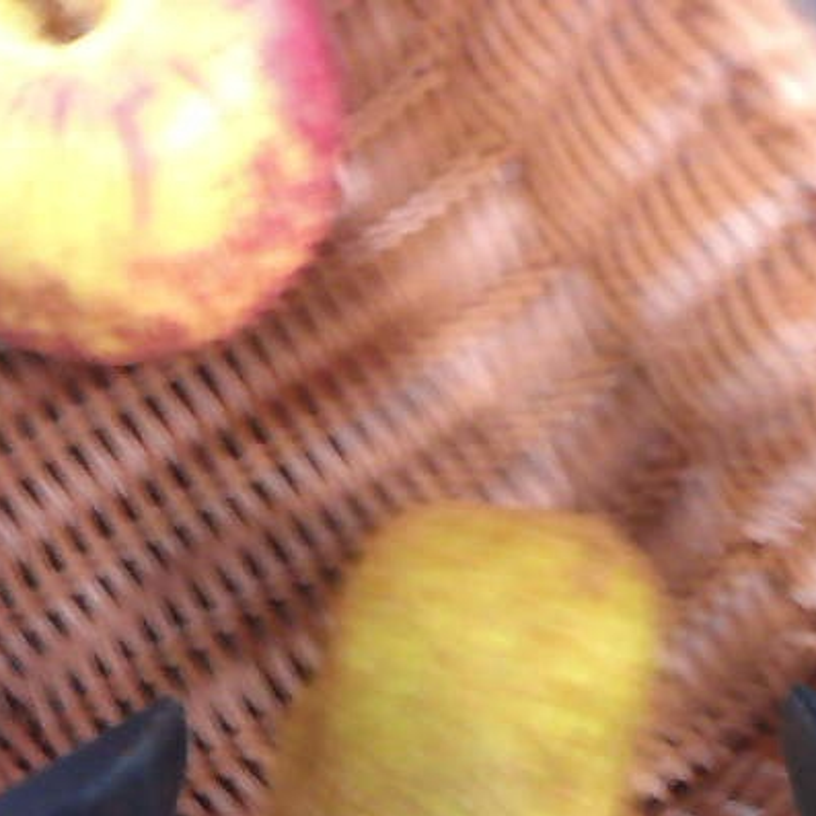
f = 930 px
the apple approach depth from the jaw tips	13 millimetres
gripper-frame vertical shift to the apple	Up by 67 millimetres
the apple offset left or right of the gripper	Left by 47 millimetres
